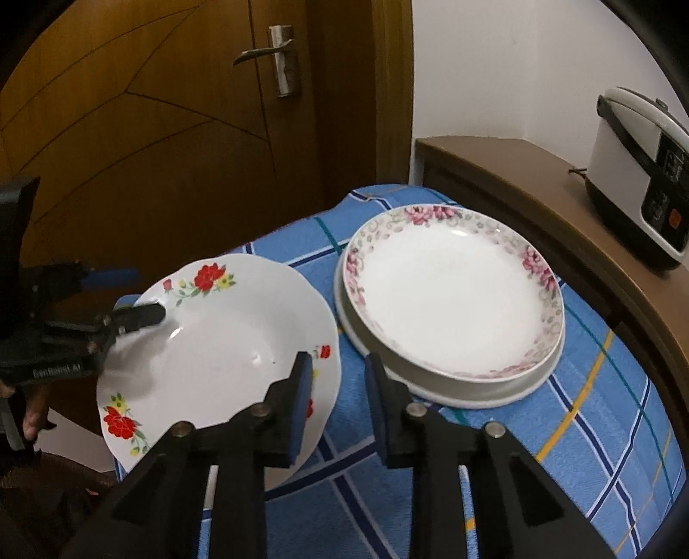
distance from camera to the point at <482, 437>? about 6.1 centimeters
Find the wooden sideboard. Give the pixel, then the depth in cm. <538, 172>, 26.5 centimeters
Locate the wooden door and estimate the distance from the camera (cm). <151, 129>, 29.2 centimeters
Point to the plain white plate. <474, 391>
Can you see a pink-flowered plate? yes
